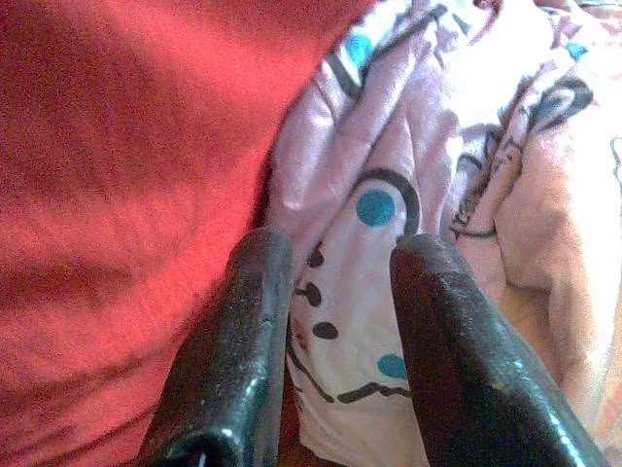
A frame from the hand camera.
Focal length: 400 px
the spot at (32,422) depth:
19.2 cm
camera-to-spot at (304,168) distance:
28.8 cm
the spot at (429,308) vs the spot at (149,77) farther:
The spot at (149,77)
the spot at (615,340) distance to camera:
22.4 cm
